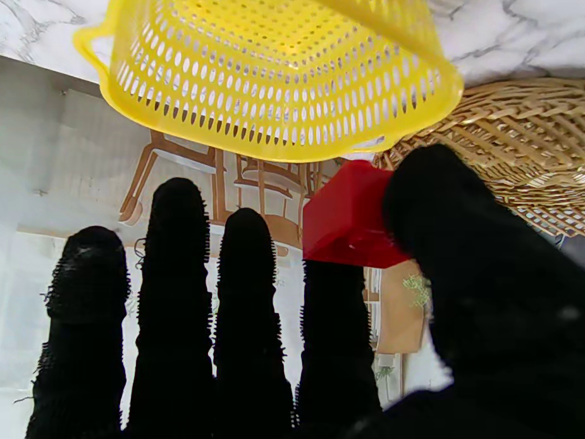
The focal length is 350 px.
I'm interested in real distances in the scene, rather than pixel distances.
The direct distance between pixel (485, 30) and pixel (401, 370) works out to 1.010m.
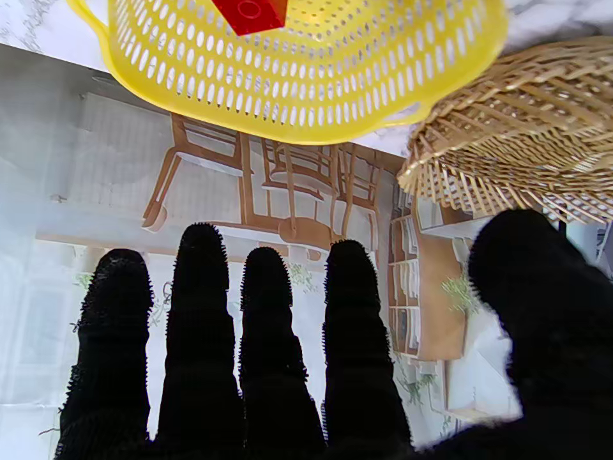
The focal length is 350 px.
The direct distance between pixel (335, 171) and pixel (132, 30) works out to 0.651m.
